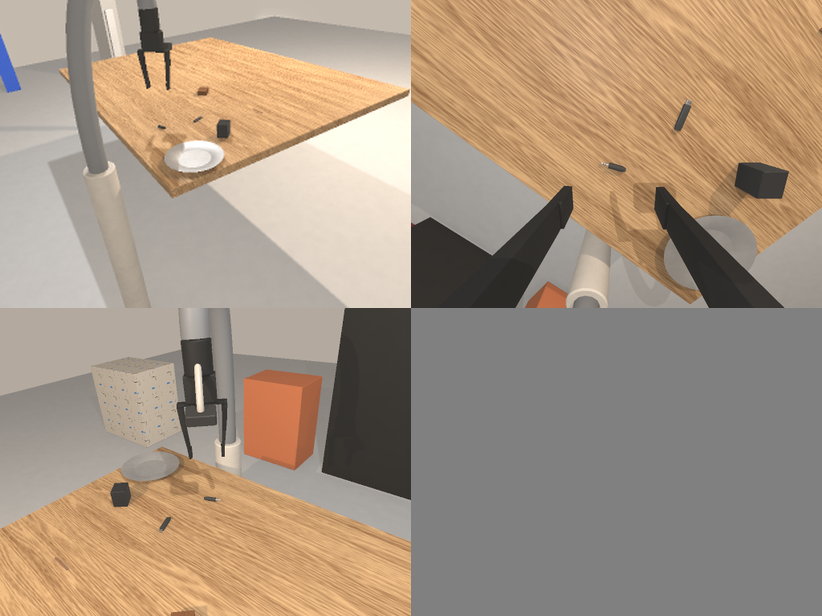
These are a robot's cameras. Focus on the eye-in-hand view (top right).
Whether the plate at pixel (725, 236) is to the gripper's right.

Yes

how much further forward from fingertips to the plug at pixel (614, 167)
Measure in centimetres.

About 13.0 centimetres

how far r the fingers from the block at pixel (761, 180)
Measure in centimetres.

About 23.3 centimetres

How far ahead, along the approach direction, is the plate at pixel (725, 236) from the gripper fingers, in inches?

About 5.2 inches

